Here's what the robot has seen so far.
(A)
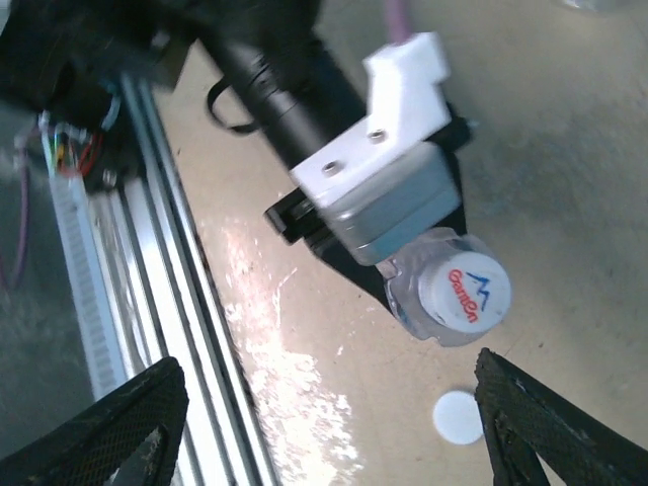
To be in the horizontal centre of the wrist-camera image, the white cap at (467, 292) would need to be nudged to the left.
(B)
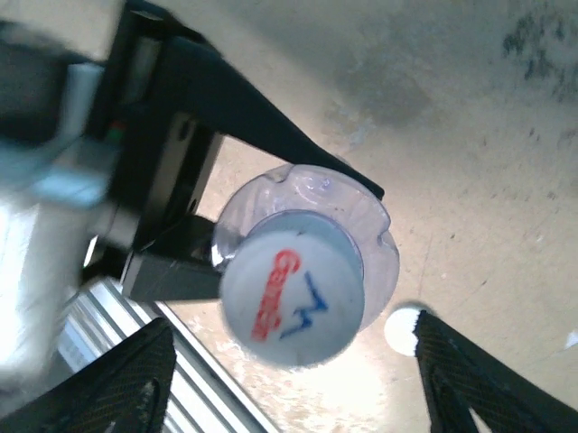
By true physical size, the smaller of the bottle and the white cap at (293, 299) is the white cap.
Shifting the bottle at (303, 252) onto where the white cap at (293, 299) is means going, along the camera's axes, 0.2 cm to the left, 1.0 cm down and 0.2 cm forward.
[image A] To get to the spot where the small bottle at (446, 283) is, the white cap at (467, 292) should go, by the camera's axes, 0.8 cm to the left, 0.3 cm up and 0.0 cm forward.
